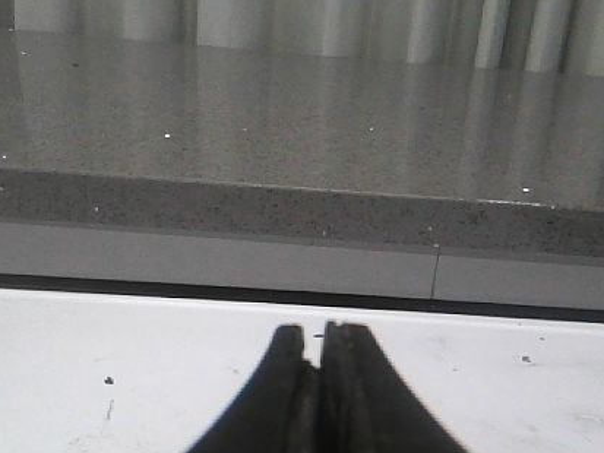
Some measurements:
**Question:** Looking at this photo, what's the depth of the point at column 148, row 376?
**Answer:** Looks like 456 millimeters.

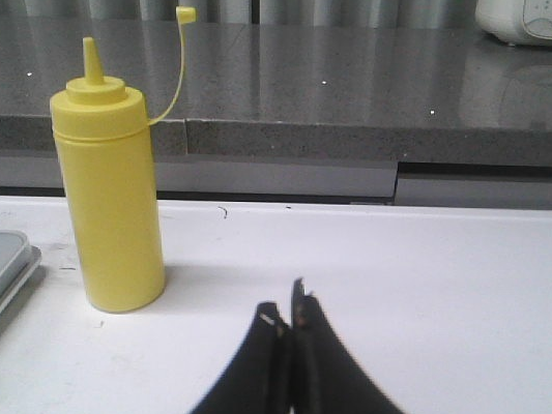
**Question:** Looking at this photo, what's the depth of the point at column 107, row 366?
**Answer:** Looks like 352 millimeters.

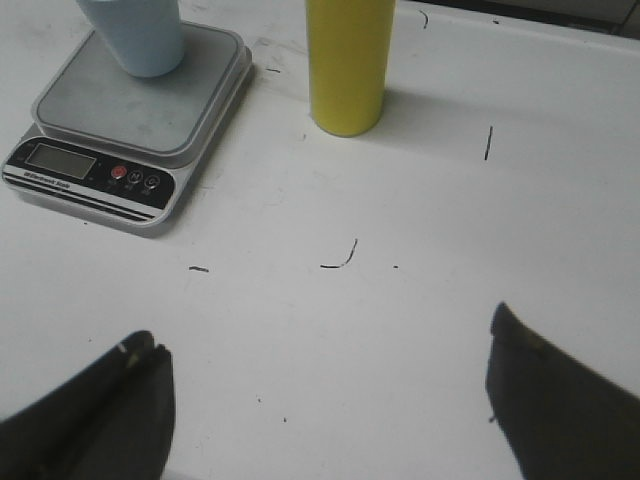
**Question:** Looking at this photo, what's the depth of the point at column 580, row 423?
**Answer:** Looks like 78 millimeters.

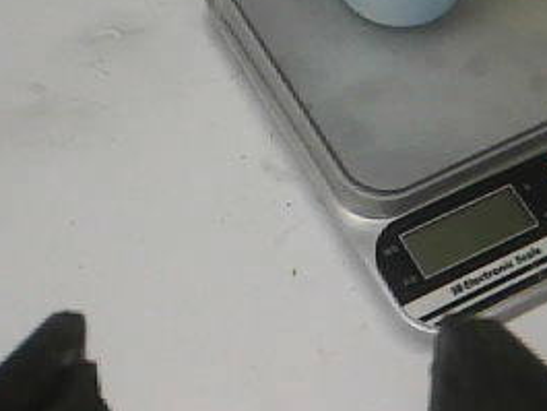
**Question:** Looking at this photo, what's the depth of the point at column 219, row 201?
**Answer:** Looks like 431 millimeters.

